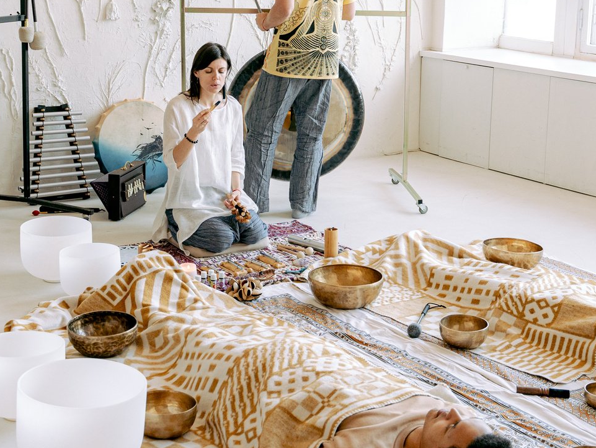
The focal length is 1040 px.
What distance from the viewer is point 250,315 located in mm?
3012

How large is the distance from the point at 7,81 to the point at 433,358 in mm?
2584

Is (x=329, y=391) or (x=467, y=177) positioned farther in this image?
(x=467, y=177)

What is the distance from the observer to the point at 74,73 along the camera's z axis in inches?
191

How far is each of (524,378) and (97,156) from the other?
8.71ft

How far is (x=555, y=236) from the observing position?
14.4 feet

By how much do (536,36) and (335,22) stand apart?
1955 millimetres

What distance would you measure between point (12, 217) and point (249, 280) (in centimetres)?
152

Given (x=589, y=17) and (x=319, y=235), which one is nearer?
(x=319, y=235)

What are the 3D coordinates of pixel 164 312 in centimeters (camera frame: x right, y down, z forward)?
(-39, 25, 299)

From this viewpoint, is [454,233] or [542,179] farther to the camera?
[542,179]

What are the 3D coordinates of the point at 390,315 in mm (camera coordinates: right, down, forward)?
(291, 289, 3330)

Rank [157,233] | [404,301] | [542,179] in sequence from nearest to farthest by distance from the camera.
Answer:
[404,301]
[157,233]
[542,179]

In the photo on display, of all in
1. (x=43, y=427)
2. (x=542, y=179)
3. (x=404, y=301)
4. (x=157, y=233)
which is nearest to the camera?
(x=43, y=427)

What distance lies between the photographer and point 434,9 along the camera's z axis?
5.92 metres

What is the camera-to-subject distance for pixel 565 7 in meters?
5.65

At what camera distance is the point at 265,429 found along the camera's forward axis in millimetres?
2366

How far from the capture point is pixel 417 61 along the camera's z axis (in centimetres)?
600

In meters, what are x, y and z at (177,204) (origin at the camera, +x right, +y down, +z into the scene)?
(-0.46, -0.08, 3.98)

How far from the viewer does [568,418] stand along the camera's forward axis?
271cm

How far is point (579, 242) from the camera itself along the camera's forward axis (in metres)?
4.32

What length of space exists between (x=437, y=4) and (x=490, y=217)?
1727mm

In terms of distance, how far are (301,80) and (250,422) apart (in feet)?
7.41
